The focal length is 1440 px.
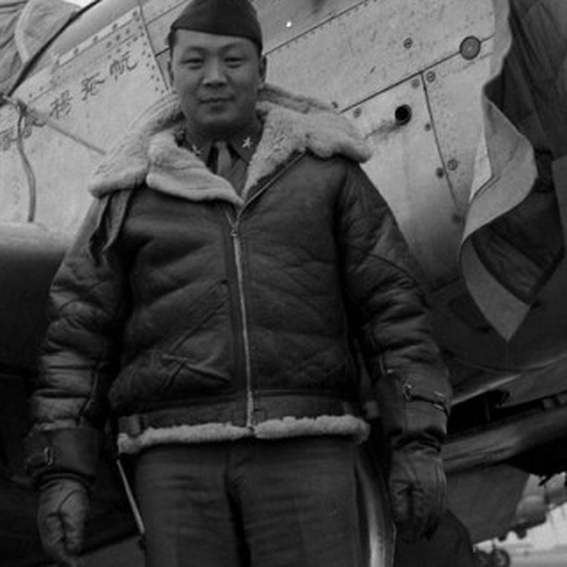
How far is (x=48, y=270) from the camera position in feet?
11.6

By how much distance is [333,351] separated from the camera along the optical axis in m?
2.58

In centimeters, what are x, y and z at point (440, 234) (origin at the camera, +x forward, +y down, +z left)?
(336, -11, -37)

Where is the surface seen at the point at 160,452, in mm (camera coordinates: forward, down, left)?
(2543, 293, 214)

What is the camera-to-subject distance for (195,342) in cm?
256

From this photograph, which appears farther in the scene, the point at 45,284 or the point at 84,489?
the point at 45,284

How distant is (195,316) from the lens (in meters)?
2.57

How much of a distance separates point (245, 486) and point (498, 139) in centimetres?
102

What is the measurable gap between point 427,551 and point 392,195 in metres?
0.96

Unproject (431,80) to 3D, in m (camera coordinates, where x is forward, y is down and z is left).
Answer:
(3.40, -0.48, -0.35)

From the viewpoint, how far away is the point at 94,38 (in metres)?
4.21

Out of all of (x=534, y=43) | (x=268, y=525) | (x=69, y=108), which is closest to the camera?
(x=268, y=525)

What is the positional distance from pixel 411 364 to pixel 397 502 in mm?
244

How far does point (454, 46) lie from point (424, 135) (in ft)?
0.72

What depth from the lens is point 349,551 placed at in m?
2.53

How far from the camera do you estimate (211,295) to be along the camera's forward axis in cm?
256

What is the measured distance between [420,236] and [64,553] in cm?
123

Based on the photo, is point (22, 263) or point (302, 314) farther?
point (22, 263)

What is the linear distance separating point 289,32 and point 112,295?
122 centimetres

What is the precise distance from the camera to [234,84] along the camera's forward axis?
2732 mm

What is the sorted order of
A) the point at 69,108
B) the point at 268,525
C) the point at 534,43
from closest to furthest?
the point at 268,525 → the point at 534,43 → the point at 69,108

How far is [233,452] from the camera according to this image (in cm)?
252

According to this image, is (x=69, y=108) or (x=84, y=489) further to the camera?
(x=69, y=108)
